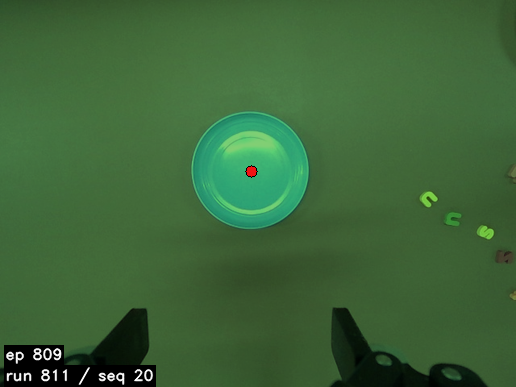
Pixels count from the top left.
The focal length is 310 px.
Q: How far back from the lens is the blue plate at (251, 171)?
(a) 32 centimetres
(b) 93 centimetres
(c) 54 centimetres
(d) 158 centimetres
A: (c)
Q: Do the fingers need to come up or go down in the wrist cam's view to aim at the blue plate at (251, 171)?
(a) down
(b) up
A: (b)
